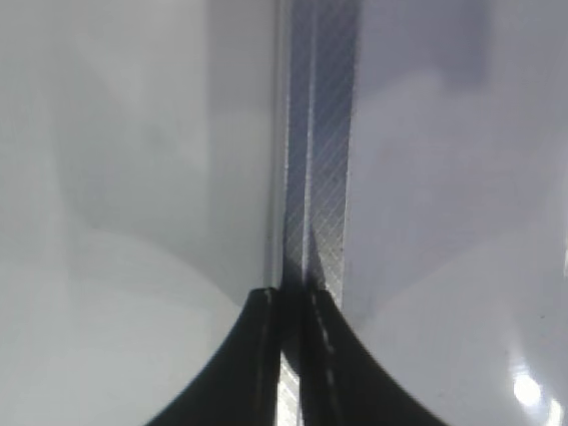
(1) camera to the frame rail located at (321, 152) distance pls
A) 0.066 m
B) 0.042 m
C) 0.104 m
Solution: C) 0.104 m
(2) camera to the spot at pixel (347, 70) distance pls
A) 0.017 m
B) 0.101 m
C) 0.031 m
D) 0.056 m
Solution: B) 0.101 m
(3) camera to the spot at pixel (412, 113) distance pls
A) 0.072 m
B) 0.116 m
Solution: B) 0.116 m
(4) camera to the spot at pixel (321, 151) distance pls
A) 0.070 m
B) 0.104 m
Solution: B) 0.104 m
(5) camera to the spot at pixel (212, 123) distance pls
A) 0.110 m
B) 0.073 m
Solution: A) 0.110 m
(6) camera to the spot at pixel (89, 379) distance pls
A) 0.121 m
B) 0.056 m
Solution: A) 0.121 m
